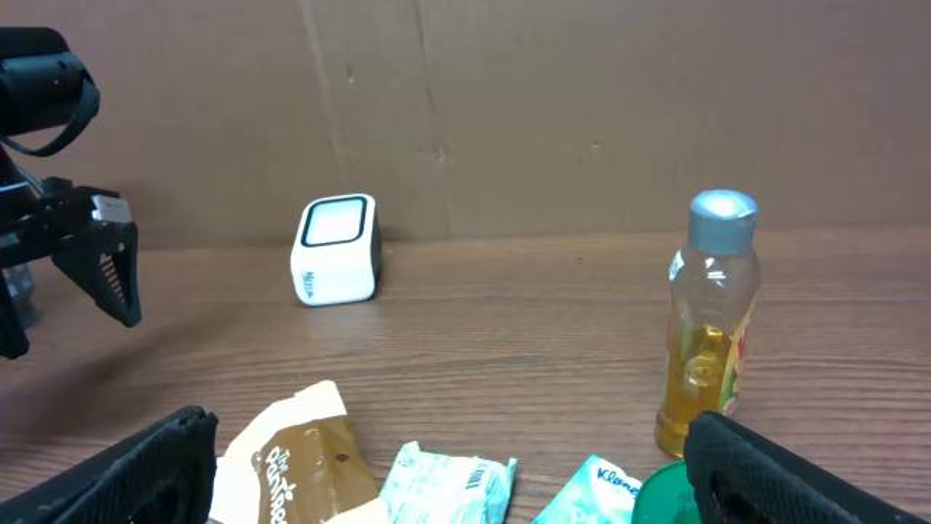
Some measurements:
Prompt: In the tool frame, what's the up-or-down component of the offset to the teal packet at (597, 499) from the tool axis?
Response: down: 0.145 m

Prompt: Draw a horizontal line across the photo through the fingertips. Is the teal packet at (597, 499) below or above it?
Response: below

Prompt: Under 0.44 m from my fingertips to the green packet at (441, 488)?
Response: yes

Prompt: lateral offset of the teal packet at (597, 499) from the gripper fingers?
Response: right: 0.071 m

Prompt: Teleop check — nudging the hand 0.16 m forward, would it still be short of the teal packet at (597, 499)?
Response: no

